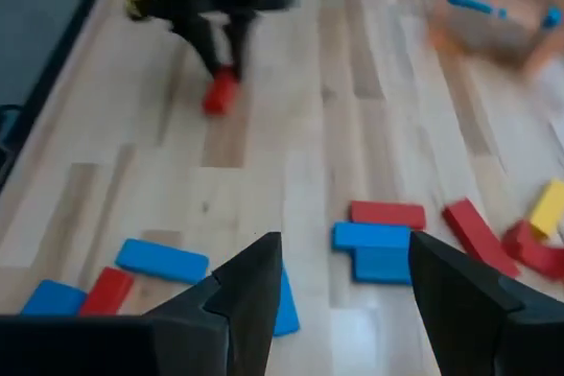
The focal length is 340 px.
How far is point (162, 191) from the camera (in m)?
0.344
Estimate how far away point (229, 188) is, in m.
0.353
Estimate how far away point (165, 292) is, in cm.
29.5
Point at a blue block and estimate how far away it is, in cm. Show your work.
Position in the image: (151, 259)
Edges: (158, 276), (165, 247)
Size in pixels = sqrt((165 - 158)^2 + (276 - 247)^2) = 30 px
Physical size: about 2.5 cm
Depth = focal length * physical size / size in pixels = 340 * 2.5 / 30 = 28.3 cm
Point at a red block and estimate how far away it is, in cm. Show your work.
Position in the image: (114, 282)
Edges: (93, 288), (121, 303)
Size in pixels = sqrt((121 - 93)^2 + (303 - 288)^2) = 32 px
Physical size: about 2.6 cm
Depth = focal length * physical size / size in pixels = 340 * 2.6 / 32 = 27.6 cm
